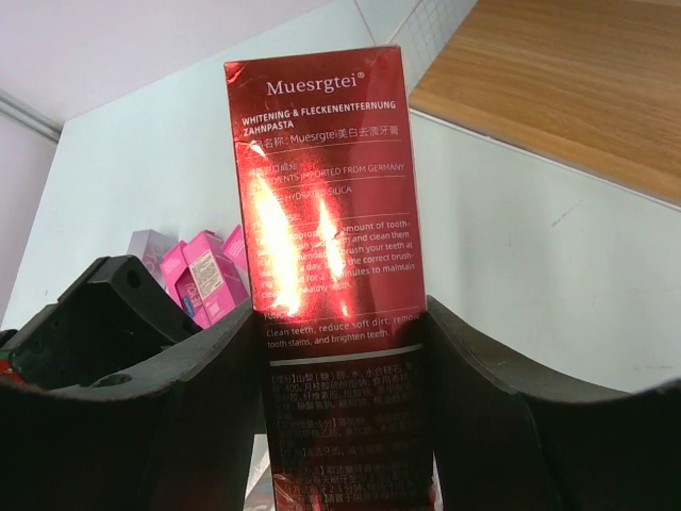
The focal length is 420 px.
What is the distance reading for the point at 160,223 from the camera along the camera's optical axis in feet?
1.954

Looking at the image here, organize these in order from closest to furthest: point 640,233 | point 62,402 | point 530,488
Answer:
point 62,402 < point 530,488 < point 640,233

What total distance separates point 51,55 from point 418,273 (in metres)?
0.835

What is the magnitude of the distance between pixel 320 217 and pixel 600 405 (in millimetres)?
90

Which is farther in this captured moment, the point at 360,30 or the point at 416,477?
the point at 360,30

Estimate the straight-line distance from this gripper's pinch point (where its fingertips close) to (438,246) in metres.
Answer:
0.264

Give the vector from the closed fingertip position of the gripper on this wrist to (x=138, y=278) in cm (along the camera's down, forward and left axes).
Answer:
(-0.8, 3.9, 9.3)

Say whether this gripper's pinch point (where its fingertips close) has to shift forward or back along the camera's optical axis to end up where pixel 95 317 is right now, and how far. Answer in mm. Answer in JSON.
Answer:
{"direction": "forward", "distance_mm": 30}

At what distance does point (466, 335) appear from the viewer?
0.103 m

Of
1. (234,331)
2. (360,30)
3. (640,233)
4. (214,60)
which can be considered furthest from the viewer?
(214,60)

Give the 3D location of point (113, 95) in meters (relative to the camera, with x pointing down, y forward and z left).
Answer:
(-0.305, 0.769, 0.433)

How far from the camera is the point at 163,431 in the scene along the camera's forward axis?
0.065m

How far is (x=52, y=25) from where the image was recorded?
0.632 meters

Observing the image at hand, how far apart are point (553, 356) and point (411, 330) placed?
25.5cm

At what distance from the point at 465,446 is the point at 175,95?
749 millimetres

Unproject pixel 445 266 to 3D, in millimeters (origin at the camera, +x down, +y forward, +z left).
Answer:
(8, 387, -93)

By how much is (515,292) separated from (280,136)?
0.290 metres

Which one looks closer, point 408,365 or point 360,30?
point 408,365

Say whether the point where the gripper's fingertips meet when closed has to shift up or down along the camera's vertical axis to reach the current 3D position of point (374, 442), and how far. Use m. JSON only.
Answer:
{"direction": "down", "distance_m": 0.036}

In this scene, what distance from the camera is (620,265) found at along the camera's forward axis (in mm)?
324

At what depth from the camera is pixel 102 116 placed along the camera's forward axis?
2.568 feet

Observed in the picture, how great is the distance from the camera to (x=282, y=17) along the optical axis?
2.027 feet

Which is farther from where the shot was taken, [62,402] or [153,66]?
[153,66]

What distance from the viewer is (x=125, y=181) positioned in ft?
2.210

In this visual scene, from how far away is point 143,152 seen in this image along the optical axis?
0.678 metres

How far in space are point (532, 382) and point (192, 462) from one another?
0.064 metres

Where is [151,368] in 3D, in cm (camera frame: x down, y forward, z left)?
(2.2, 8.4, 3.9)
